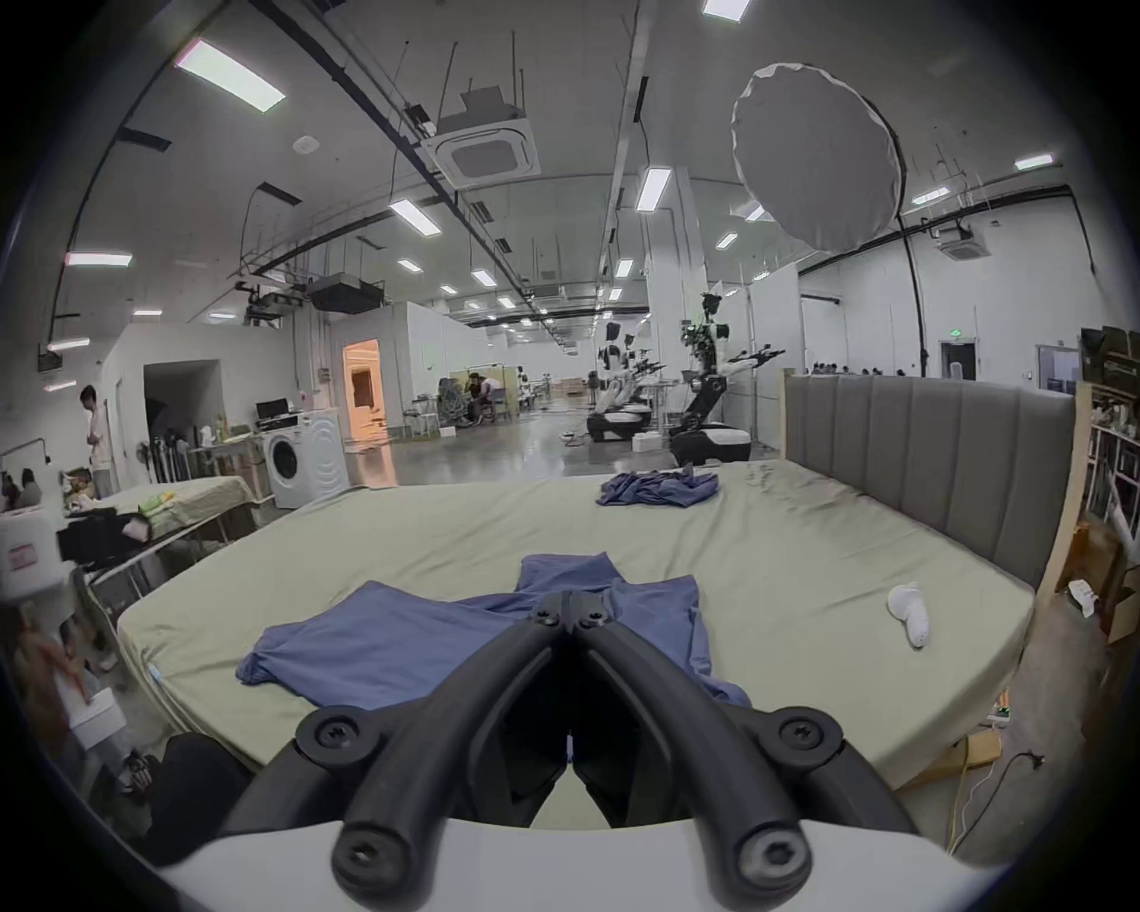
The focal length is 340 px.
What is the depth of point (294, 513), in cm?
97.8
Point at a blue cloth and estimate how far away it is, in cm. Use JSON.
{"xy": [662, 489], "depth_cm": 91.6}
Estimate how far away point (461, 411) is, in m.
6.957
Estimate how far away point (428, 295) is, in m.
7.424
